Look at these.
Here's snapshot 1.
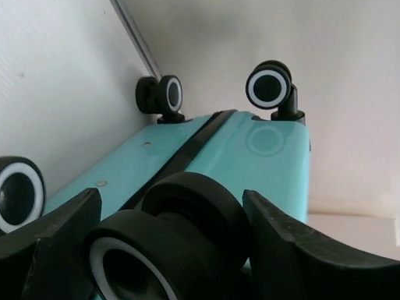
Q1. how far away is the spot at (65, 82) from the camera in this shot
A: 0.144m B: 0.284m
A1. B: 0.284m

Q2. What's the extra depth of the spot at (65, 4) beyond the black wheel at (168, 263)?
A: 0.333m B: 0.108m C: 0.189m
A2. C: 0.189m

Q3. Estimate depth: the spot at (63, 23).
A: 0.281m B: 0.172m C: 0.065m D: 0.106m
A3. A: 0.281m

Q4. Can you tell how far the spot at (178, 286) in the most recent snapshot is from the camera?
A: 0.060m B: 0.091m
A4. B: 0.091m

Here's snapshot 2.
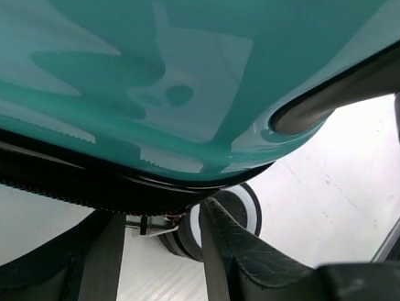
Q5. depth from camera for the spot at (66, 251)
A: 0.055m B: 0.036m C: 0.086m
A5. C: 0.086m

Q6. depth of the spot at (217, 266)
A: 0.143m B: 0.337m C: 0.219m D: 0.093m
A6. D: 0.093m

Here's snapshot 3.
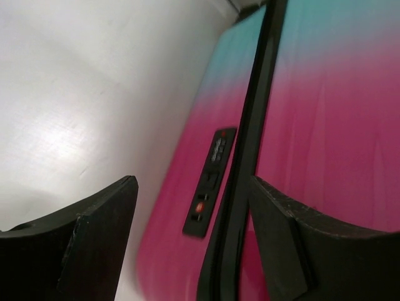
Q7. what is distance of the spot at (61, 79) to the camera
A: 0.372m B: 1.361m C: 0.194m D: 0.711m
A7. C: 0.194m

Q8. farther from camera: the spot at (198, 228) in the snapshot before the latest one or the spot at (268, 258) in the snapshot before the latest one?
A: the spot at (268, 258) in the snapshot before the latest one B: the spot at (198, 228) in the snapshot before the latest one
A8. B: the spot at (198, 228) in the snapshot before the latest one

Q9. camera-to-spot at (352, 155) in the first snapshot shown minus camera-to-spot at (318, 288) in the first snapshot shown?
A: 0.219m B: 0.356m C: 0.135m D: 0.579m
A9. D: 0.579m

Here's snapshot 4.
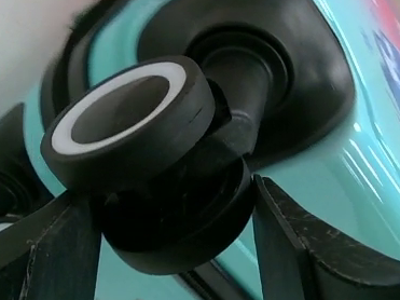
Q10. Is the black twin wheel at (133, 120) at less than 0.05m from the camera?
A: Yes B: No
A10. B: No

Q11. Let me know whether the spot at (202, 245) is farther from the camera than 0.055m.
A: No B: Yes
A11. B: Yes

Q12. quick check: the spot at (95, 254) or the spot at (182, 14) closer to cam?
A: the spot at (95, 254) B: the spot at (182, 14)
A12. A: the spot at (95, 254)

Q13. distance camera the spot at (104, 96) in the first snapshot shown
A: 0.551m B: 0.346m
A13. B: 0.346m

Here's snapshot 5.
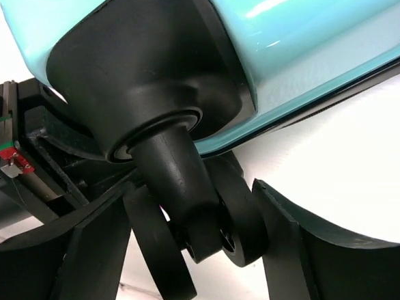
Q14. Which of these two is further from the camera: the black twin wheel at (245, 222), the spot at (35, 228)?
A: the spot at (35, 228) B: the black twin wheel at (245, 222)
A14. B: the black twin wheel at (245, 222)

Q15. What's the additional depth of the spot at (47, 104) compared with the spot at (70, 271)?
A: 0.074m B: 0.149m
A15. A: 0.074m

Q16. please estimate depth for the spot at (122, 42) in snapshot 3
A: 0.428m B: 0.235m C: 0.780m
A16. B: 0.235m

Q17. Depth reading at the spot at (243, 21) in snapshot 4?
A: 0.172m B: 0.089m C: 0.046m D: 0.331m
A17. A: 0.172m

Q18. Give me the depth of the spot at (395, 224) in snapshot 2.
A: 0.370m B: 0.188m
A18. A: 0.370m

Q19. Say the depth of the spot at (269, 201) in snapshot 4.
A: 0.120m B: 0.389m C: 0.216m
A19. A: 0.120m

